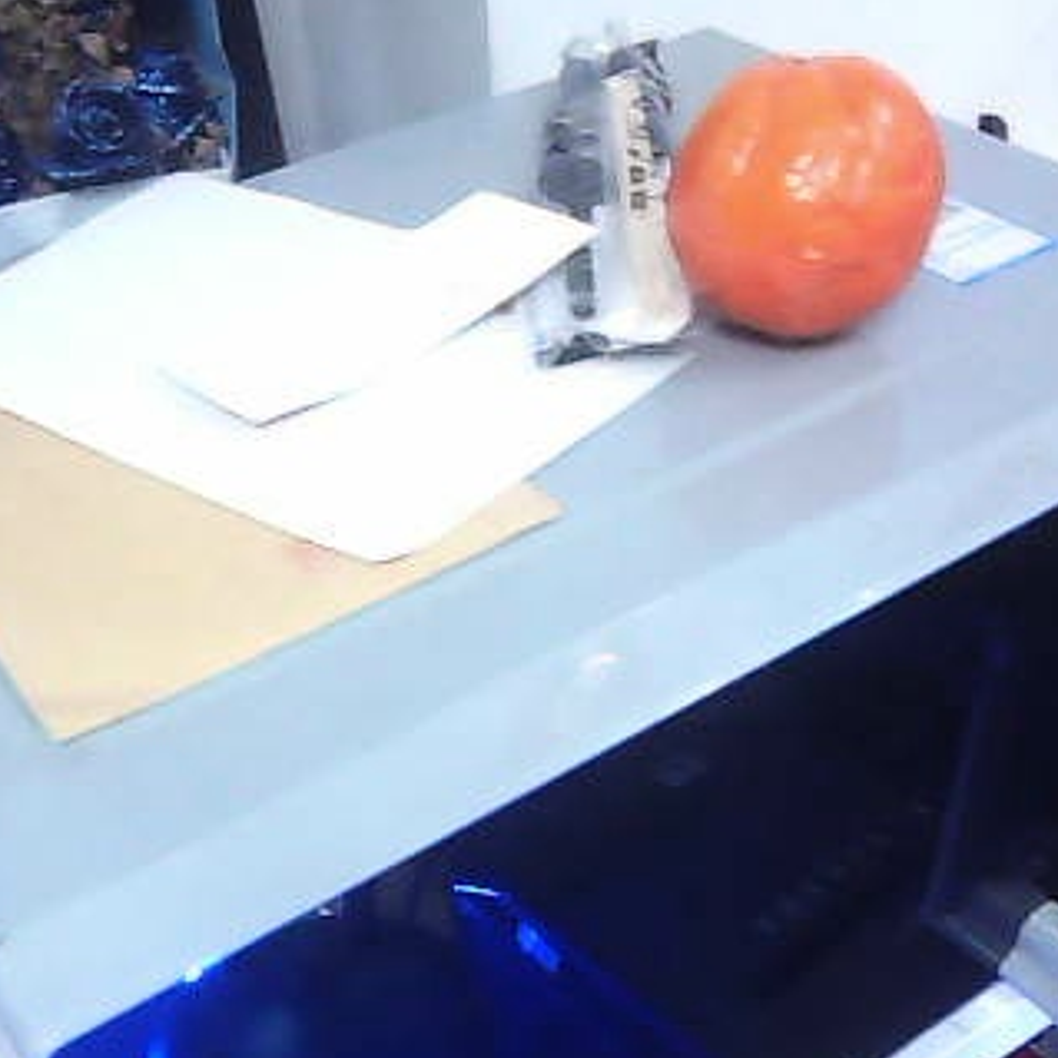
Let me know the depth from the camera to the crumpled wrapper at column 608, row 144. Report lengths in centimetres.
Approximately 53.0 cm.
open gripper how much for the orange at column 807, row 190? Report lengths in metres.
About 0.075 m across.
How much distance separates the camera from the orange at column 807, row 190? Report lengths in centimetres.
40.2 cm from the camera.
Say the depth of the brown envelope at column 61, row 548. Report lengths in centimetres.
About 39.1 cm from the camera.
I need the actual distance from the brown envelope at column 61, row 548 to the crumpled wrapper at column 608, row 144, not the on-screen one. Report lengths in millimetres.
Just about 262 mm.
